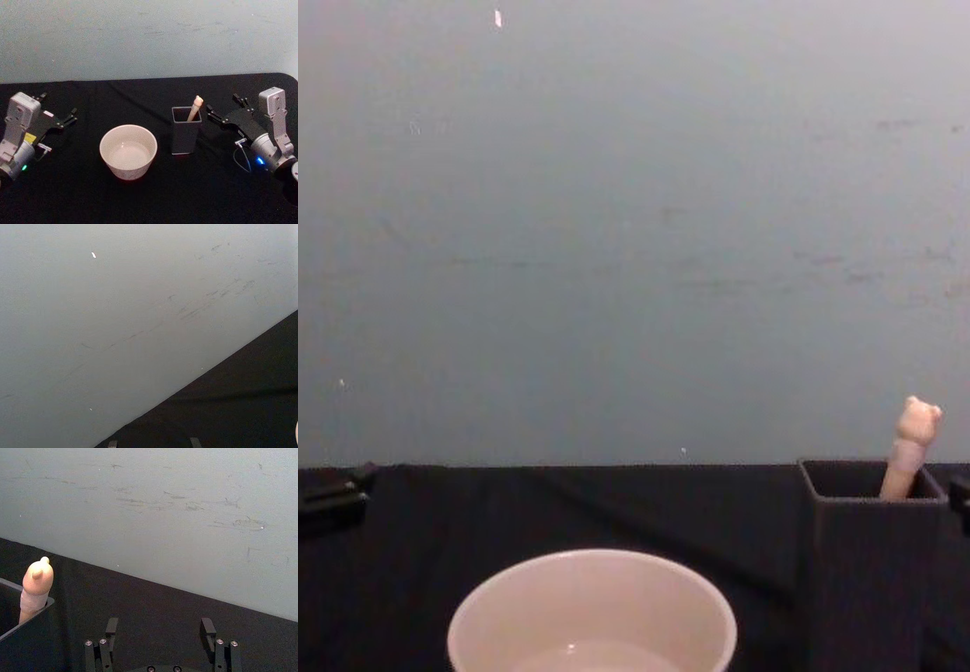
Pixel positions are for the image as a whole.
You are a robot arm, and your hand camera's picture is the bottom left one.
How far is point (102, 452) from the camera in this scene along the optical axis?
15.01 inches

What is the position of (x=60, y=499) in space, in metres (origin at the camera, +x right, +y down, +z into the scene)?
(-0.199, -0.135, 0.454)

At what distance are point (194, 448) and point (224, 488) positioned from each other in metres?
0.082

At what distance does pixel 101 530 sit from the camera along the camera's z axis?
1.462 feet

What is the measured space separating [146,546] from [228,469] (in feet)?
0.661

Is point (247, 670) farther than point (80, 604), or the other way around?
point (80, 604)

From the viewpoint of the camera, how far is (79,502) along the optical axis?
0.439 m

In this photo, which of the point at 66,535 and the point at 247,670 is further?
the point at 66,535

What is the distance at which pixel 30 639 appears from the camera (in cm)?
13.3

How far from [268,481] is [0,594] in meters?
0.368

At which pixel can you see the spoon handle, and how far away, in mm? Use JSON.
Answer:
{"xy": [36, 586], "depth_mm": 126}

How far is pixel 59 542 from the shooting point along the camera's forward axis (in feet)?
1.641

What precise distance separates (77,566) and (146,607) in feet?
0.641

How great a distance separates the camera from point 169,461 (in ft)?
1.135

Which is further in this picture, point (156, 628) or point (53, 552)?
point (53, 552)

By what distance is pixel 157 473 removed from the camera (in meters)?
0.360

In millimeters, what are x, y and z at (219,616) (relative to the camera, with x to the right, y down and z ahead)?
(121, 97, 347)

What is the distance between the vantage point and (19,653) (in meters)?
0.127
